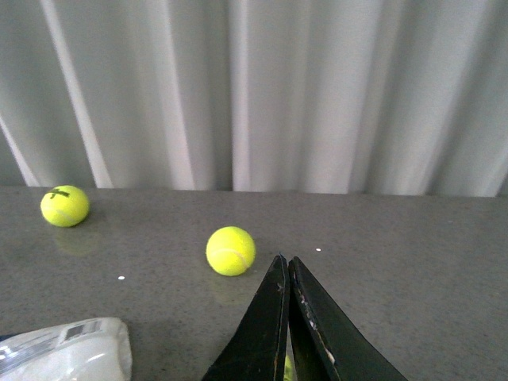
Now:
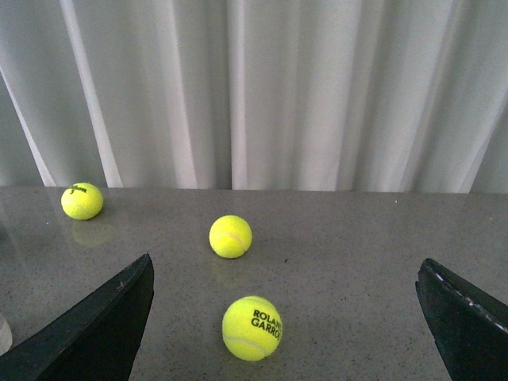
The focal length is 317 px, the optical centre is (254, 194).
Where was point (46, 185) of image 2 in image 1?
[28, 185]
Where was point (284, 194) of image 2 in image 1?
[291, 196]
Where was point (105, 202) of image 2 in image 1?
[92, 206]
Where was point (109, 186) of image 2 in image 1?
[98, 185]
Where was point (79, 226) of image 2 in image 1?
[62, 234]
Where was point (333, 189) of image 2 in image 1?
[345, 191]
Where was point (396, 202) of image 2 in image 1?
[415, 207]
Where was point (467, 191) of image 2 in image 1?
[494, 194]
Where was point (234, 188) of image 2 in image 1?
[235, 189]
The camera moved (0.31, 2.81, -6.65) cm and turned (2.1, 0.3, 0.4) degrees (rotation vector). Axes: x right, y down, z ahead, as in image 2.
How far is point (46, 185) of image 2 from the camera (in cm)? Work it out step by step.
Same point in image 1: (28, 185)
Lens distortion: small
With the camera's turn undone = (28, 185) rotated by (-2.1, -0.3, -0.4) degrees = (26, 198)
Shift in x = 26 - 46 = -20 px
Pixels from centre = 26 - 254 = -228 px
Depth = (focal length * move right - pixels from centre * move ahead) / shift = (317 * 0.31 - (-228) * (-6.65)) / (-20) = (98.27 - 1516.2) / (-20) = -1417.93 / (-20) = 70.9 cm
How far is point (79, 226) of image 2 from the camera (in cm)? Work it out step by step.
Same point in image 1: (62, 234)
Lens distortion: small
With the camera's turn undone = (62, 234) rotated by (-2.1, -0.3, -0.4) degrees = (59, 247)
Shift in y = 247 - 226 = 21 px
Pixels from centre = 247 - 194 = 53 px
Depth = (focal length * move down - pixels from centre * move ahead) / shift = (317 * 2.81 - 53 * (-6.65)) / 21 = (890.77 - (-352.45)) / 21 = 1243.22 / 21 = 59.2 cm
